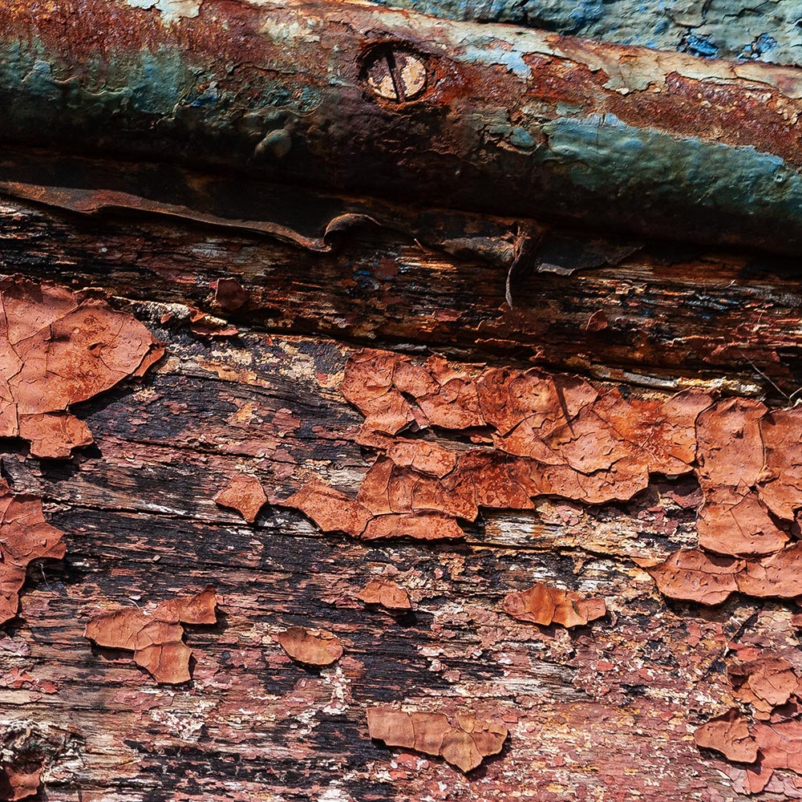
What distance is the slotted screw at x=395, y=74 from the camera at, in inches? 7
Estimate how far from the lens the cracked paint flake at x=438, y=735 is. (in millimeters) 161
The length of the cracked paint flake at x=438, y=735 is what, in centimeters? 2
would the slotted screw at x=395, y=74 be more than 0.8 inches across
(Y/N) N
